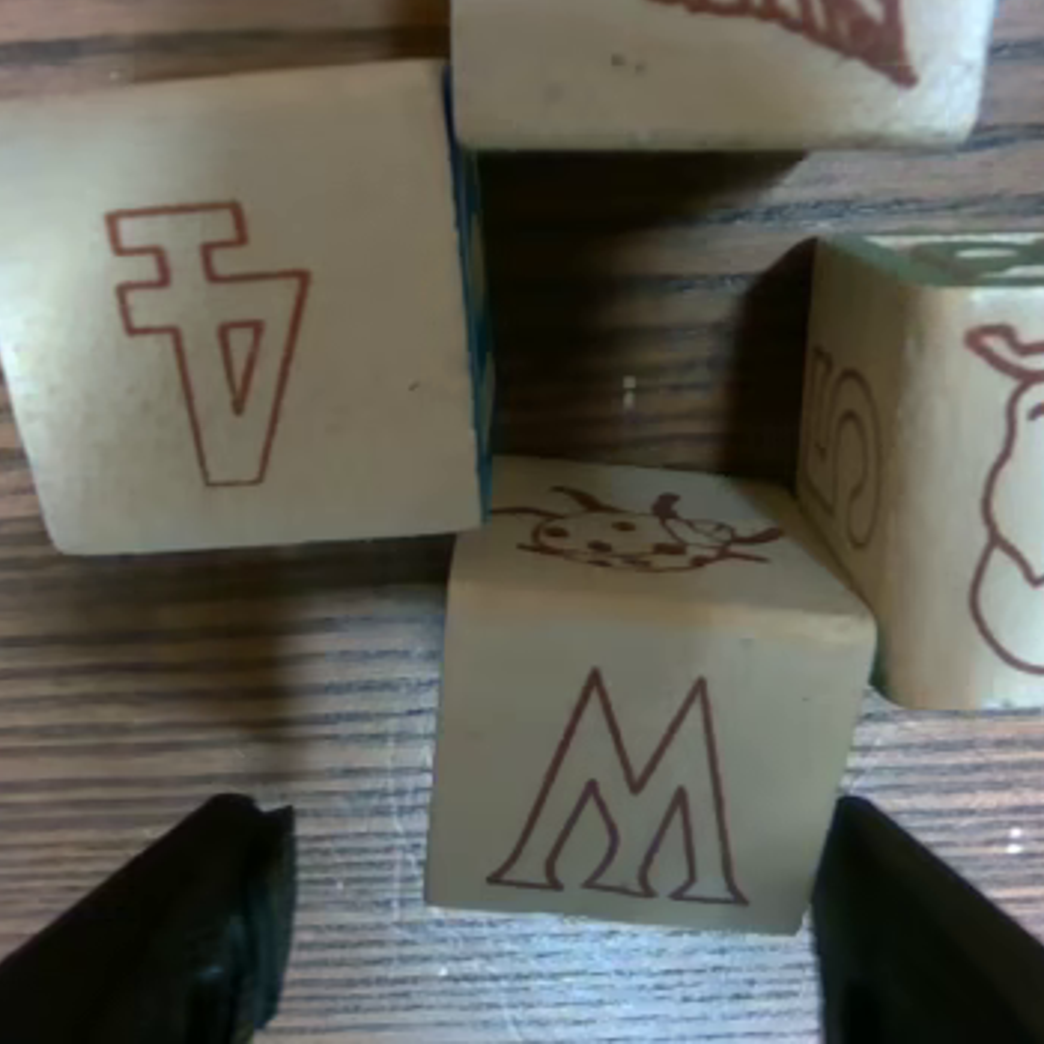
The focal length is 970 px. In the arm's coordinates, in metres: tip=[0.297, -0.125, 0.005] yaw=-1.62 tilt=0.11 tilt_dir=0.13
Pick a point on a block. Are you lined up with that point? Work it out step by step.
Block: pixel (657, 636)
Spot straight below the gripper: (514, 770)
Error right in the image ~ 0.011 m
Error up in the image ~ 0.032 m
Image right, in the arm's axes = (cos(yaw), sin(yaw)) = (cos(-1.62), sin(-1.62)) = (-0.049, -0.999)
Image up, in the arm's axes = (-sin(yaw), cos(yaw)) = (0.999, -0.049)
Move = error right * image right + error up * image up = 0.011 * (-0.049, -0.999) + 0.032 * (0.999, -0.049) = (0.031, -0.013) m
Target = tip + move = (0.297, -0.125) + (0.031, -0.013) = (0.328, -0.138) m
Distance to move = sqrt(0.031**2 + (-0.013)**2) = 0.034 m
Lined up (within 0.02 m)? 0.034 >= 0.02, so no
